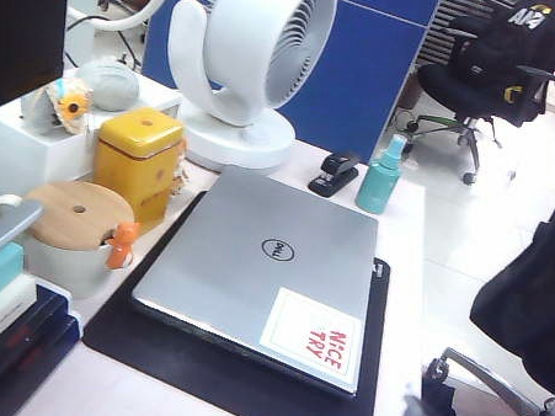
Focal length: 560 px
Q: Tell me the distance between the camera and the spot at [451, 201]. I need it in m.
A: 2.78 m
Q: Looking at this photo, what's the depth of the fan at [249, 52] (m)?
A: 0.71 m
Q: The spot at [358, 36] further away than the spot at [467, 106]? (yes/no)
A: no
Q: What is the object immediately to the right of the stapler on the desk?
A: It is a teal spray bottle.
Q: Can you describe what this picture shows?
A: A cluttered white office desk holds a closed silver laptop on a black mat, surrounded by a white fan, containers and small items, with an office chair in the background.
Q: How much distance separates the camera from the laptop at [261, 273] (m)?
A: 0.61 m
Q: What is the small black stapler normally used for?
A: Fastening sheets of paper together
